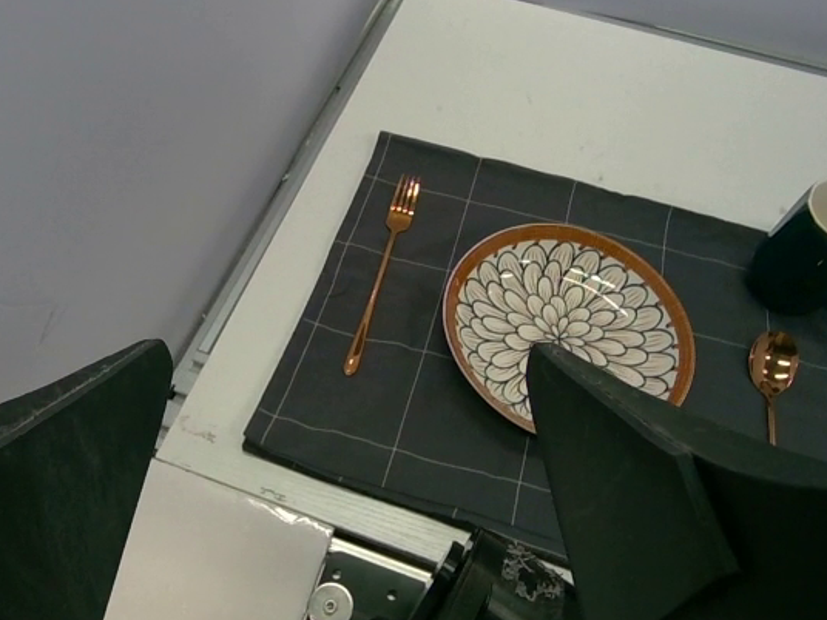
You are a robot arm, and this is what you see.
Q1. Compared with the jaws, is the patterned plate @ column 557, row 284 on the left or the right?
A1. right

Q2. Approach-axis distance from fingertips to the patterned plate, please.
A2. 260 mm

